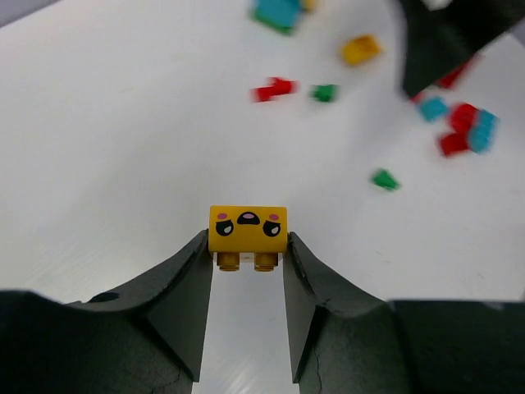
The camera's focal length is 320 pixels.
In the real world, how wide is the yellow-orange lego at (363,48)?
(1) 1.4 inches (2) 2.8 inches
1
